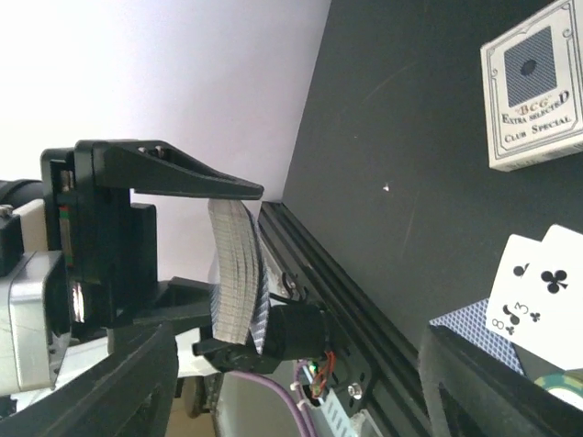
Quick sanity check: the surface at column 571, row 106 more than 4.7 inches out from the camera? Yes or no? Yes
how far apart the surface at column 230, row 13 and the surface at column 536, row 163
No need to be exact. Around 19 inches
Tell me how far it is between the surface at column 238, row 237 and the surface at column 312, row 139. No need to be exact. Around 16 inches
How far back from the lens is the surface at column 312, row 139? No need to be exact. Around 21 inches
